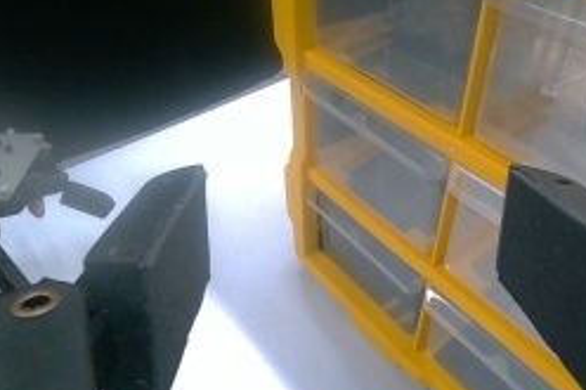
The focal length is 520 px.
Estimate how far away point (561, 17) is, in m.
0.174
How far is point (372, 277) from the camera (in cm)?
38.9
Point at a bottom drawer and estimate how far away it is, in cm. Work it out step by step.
Location: (350, 242)
Edges: (312, 204), (419, 311)
Size in the image = sqrt((419 - 312)^2 + (311 - 204)^2) = 151 px
Real size ≈ 10.8 cm
Depth = focal length * real size / size in the image = 520 * 10.8 / 151 = 37.2 cm
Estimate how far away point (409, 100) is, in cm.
27.1
